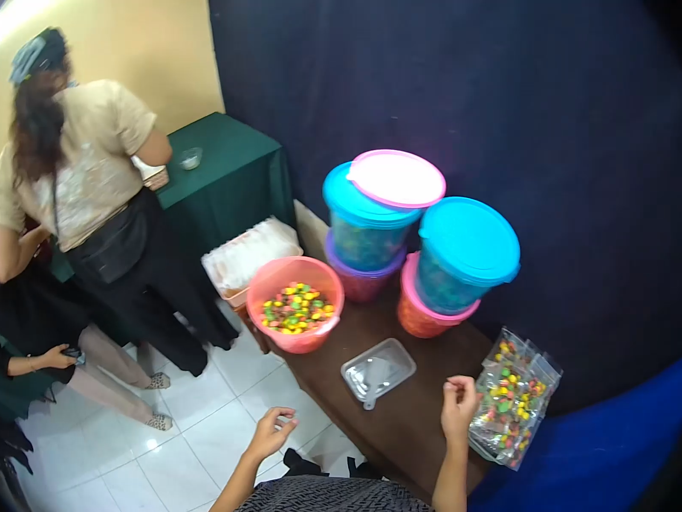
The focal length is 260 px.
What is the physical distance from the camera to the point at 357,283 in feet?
2.29

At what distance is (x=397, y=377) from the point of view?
597mm

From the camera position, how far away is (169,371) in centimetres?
111.4

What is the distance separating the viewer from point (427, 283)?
524 mm

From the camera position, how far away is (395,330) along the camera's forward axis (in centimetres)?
71.8

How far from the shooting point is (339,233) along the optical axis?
1.880ft

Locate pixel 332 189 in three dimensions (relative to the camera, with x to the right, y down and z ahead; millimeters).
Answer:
(-17, -136, 522)

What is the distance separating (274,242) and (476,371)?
74.1cm

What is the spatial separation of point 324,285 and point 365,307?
13.3cm

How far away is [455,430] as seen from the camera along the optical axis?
301mm

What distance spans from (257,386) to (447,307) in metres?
1.00

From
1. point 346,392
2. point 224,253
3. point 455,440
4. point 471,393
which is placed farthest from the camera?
point 224,253

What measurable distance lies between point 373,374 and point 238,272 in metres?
0.52

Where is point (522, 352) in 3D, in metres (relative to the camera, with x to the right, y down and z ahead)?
(0.488, 0.257, 0.539)

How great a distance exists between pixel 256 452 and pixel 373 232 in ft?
1.54

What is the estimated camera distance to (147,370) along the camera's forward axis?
1.07 metres

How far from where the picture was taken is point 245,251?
2.813ft

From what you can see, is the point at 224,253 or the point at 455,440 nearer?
the point at 455,440

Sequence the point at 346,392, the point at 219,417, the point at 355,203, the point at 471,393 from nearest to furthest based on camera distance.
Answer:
the point at 471,393
the point at 355,203
the point at 346,392
the point at 219,417

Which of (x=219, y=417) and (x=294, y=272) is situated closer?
(x=294, y=272)

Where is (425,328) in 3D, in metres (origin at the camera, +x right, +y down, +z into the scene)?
(0.217, 0.186, 0.628)

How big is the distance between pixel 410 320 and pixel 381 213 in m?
0.31

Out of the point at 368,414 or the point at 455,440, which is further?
the point at 368,414
